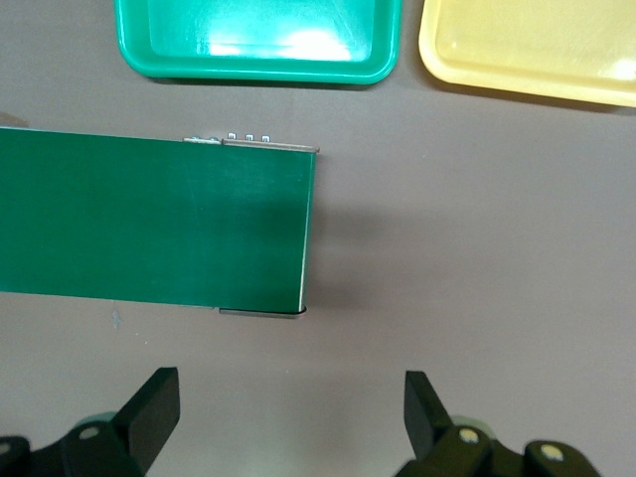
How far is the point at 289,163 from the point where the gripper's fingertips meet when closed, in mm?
208

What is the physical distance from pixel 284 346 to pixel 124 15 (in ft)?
1.209

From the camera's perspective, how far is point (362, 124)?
387mm

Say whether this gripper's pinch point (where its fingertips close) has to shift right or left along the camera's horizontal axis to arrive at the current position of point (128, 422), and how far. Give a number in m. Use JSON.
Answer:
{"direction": "left", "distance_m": 0.046}

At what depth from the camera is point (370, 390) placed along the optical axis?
18.49 inches

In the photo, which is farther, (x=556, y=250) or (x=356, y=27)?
(x=556, y=250)

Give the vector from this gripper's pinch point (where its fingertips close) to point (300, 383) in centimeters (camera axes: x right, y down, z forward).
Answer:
(-1.3, 11.4, 30.2)

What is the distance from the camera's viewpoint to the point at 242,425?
0.482m

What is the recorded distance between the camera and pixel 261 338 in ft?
1.475

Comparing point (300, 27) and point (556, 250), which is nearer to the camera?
point (300, 27)

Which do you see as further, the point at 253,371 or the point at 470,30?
the point at 253,371

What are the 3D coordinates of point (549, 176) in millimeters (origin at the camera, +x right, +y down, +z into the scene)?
(241, -67, 402)

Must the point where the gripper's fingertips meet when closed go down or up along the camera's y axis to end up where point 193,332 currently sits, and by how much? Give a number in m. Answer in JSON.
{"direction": "down", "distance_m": 0.048}

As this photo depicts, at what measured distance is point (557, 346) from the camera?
1.496 ft

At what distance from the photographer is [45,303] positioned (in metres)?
0.435

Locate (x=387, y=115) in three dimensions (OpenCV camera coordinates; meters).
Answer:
(0.067, -0.125, 0.385)

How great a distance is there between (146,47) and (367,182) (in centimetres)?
24.8

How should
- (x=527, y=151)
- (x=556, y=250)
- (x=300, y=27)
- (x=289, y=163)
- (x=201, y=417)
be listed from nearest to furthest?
(x=289, y=163), (x=300, y=27), (x=527, y=151), (x=556, y=250), (x=201, y=417)

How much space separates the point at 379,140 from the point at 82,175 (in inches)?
10.81

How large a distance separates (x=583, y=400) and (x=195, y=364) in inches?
19.02

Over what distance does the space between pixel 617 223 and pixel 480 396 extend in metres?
0.254

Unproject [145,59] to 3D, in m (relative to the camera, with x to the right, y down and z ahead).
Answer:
(-0.161, -0.167, 0.352)

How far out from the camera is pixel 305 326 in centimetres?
44.5

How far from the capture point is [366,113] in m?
0.384

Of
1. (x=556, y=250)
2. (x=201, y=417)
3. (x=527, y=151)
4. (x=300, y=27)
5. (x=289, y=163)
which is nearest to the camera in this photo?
(x=289, y=163)

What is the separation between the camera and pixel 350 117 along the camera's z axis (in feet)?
1.262

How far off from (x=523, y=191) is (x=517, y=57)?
0.437 ft
